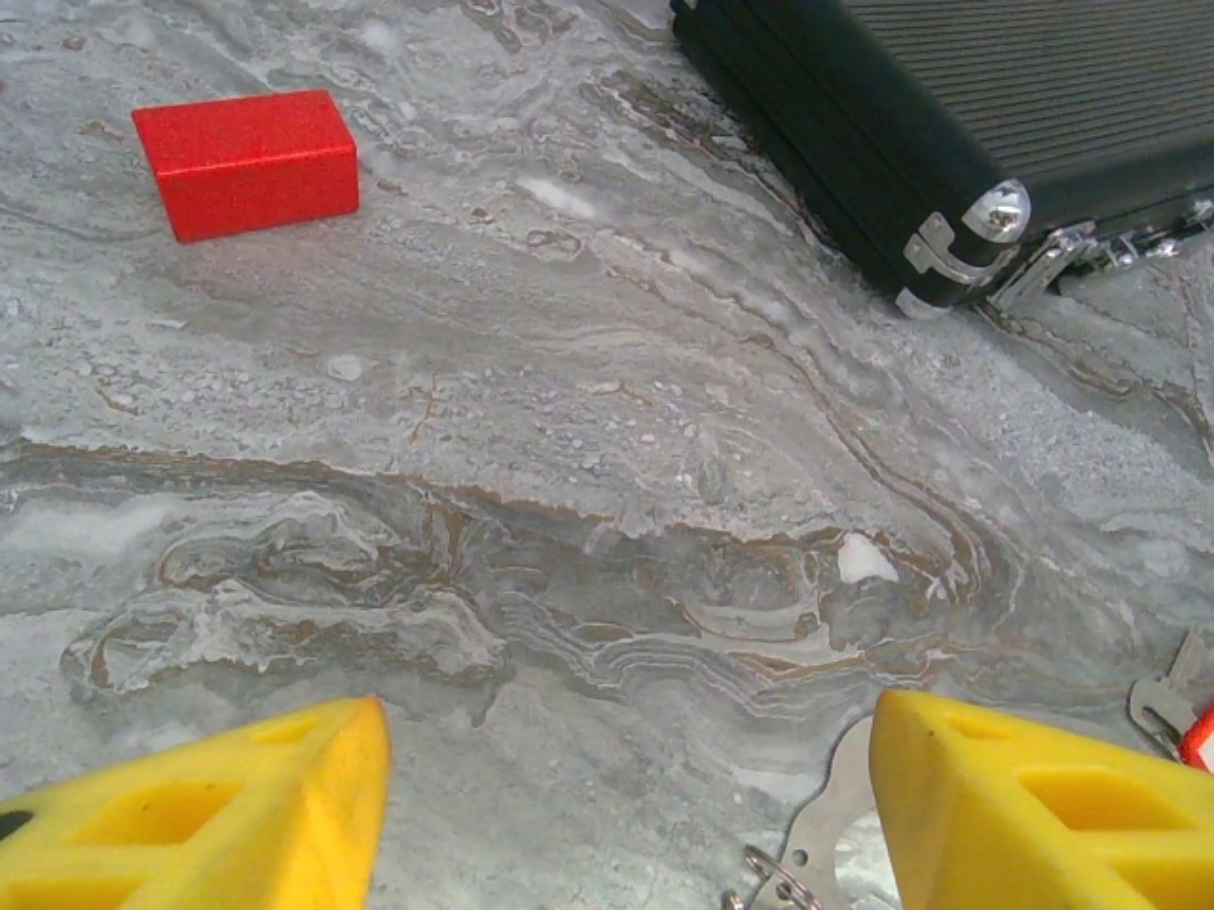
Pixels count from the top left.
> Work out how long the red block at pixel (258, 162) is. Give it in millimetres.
59 mm
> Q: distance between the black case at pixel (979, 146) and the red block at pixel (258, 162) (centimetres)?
24.1 cm
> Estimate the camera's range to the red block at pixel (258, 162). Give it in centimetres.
22.8 cm
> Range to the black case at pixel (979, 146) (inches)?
10.2 in
